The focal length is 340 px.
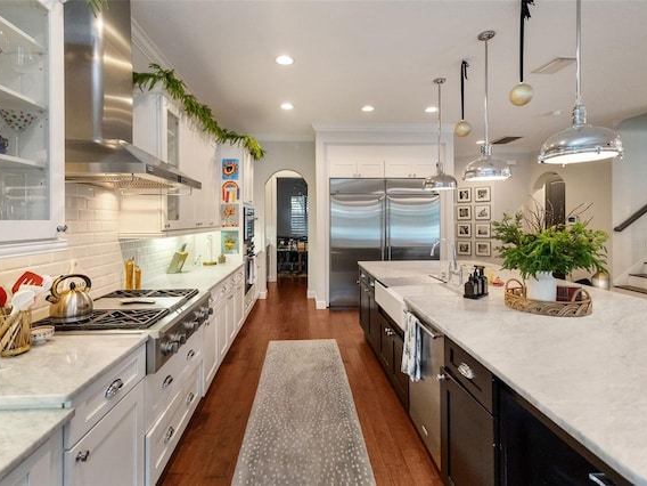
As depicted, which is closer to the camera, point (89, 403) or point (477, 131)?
point (89, 403)

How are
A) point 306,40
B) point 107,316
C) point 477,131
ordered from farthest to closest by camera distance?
point 477,131 → point 306,40 → point 107,316

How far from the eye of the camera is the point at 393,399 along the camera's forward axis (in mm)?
2710

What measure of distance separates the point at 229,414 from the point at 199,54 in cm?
308

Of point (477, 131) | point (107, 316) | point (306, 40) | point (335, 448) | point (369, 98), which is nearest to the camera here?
point (107, 316)

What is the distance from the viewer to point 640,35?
9.84 feet

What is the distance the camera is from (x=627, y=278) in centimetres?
533

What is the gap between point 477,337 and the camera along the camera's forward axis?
1.50 metres

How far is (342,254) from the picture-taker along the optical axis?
221 inches

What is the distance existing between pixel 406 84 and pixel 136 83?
2775mm

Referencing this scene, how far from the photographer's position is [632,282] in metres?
5.27

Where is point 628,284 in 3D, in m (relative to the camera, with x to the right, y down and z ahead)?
(4.56, 0.62, 5.32)

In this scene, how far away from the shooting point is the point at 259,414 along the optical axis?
2456mm

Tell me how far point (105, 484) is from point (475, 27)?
11.9ft

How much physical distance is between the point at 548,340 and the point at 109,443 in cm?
176

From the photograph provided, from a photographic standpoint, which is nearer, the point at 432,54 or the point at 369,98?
the point at 432,54

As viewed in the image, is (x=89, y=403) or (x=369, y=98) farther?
(x=369, y=98)

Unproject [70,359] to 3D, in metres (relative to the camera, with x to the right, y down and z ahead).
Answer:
(-0.92, 0.42, 1.21)

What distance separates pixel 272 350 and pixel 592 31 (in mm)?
4082

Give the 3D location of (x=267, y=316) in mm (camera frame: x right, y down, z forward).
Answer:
(-851, 1101, 5126)

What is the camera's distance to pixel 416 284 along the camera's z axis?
279cm

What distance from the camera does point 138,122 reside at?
249 centimetres

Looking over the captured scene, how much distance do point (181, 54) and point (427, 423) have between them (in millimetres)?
3532
